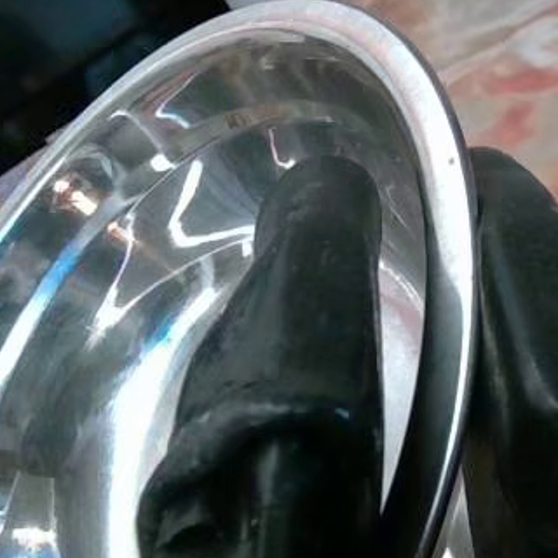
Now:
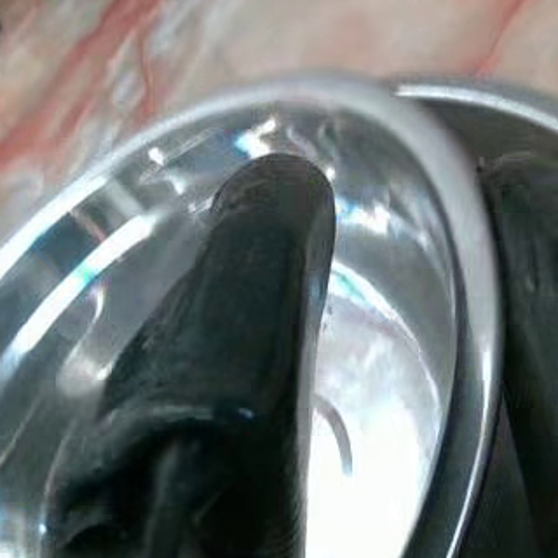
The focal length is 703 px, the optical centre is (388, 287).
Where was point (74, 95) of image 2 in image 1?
hidden
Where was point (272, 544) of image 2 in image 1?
on the gripper
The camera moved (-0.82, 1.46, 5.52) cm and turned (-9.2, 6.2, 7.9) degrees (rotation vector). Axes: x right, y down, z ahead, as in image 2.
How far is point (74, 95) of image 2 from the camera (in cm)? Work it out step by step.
Match in image 1: hidden, so can't triangulate
Estimated depth ≈ 37.7 cm
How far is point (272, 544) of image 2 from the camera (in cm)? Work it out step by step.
Match in image 1: it moves with the camera, so can't triangulate
Estimated depth ≈ 6.7 cm
